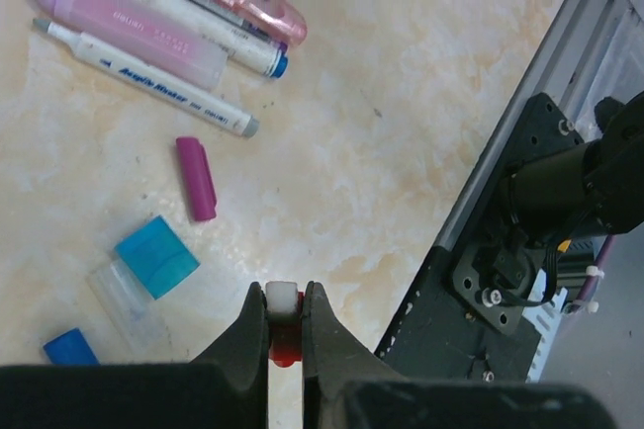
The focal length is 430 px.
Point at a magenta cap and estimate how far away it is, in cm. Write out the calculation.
Pixel: (192, 152)
Opposite edges: (188, 136), (207, 219)
Apparent size = √((207 − 188)² + (219 − 136)²) = 85 px
Physical size ≈ 4.2 cm
Distance = focal length × physical size / apparent size = 430 × 4.2 / 85 = 21.2 cm
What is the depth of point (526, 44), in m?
0.36
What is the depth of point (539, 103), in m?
0.34
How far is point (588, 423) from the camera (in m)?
0.03
